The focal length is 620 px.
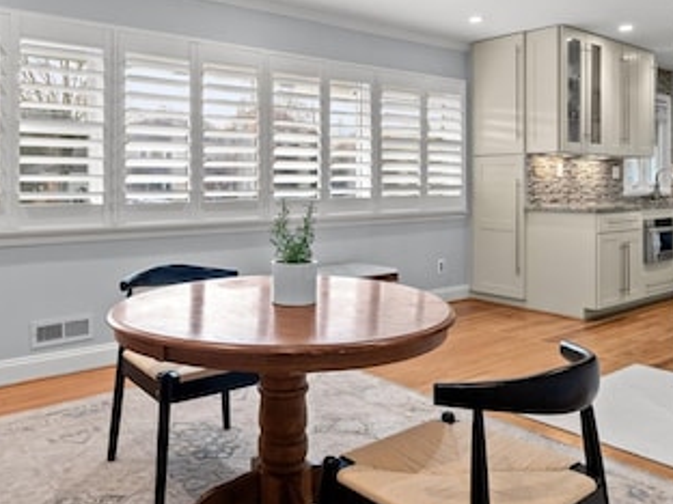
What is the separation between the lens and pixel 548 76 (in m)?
5.37

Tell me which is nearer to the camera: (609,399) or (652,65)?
(609,399)

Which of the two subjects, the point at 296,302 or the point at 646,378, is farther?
the point at 646,378

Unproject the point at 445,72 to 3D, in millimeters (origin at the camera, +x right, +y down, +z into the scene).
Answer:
(1017, -1709, 5790)

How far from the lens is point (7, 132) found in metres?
3.33

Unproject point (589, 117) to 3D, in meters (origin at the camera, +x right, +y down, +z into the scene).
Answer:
(2.27, -1.23, 5.65)

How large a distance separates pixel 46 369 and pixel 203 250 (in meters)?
1.21

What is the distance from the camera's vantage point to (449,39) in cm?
576

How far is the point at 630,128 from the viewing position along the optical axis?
6145 mm

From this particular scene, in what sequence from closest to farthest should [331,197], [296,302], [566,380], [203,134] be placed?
[566,380]
[296,302]
[203,134]
[331,197]

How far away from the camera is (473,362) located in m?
4.10

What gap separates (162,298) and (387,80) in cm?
367

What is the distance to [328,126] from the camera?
492 centimetres

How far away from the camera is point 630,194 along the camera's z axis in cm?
683

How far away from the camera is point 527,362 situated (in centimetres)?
413

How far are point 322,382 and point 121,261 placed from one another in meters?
1.45

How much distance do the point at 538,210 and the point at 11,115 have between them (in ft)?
14.2

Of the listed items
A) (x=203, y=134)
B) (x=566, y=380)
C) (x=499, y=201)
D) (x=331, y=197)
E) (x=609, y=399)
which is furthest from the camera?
(x=499, y=201)

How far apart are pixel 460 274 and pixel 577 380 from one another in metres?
4.85

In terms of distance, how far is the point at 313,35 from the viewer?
4.76 m

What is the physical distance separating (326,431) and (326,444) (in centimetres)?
13

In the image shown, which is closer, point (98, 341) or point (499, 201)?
point (98, 341)

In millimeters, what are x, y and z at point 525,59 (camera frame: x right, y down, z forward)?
(1680, -1742, 5532)
